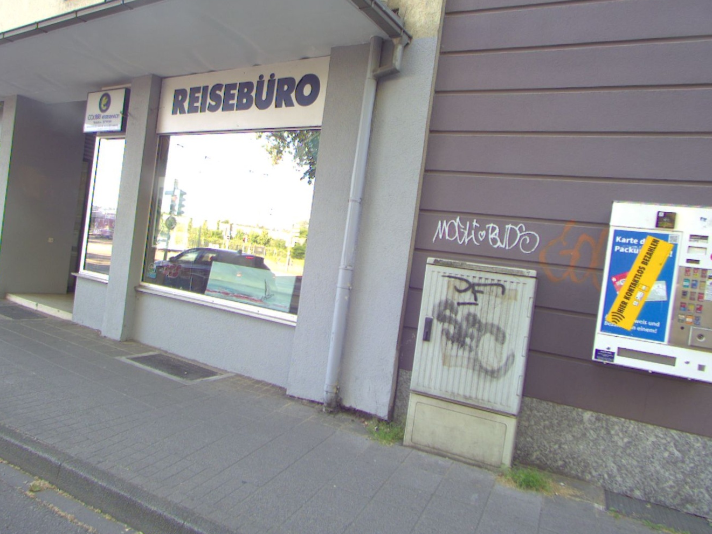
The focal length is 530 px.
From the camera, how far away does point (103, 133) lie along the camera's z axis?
659 centimetres

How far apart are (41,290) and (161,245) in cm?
386

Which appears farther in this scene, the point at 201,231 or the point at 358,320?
the point at 201,231

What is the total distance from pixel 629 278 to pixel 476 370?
113cm

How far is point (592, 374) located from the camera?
395cm

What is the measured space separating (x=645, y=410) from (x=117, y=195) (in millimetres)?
6079

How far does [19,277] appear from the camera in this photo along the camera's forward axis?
8170 mm

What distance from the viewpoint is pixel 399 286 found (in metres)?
4.39

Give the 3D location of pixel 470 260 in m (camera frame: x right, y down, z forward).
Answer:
(0.88, -0.05, 4.28)

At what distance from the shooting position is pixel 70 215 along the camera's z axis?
8829 mm

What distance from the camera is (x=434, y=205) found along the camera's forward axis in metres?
4.39

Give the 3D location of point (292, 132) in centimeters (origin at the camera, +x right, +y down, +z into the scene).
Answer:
(-65, -131, 534)

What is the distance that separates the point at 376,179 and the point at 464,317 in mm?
1380

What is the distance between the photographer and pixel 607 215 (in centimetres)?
397

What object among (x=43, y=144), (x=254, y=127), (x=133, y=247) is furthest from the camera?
(x=43, y=144)

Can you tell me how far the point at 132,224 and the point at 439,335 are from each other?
4.08m

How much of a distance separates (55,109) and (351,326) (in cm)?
696

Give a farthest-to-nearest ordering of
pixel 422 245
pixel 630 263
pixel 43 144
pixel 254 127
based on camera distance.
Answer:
pixel 43 144
pixel 254 127
pixel 422 245
pixel 630 263

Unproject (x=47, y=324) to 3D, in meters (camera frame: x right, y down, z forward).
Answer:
(-4.14, 0.75, 6.73)

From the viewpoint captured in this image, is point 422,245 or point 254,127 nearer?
point 422,245

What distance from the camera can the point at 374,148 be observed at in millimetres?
4600

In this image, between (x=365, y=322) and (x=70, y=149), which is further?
(x=70, y=149)

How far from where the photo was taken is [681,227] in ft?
11.8
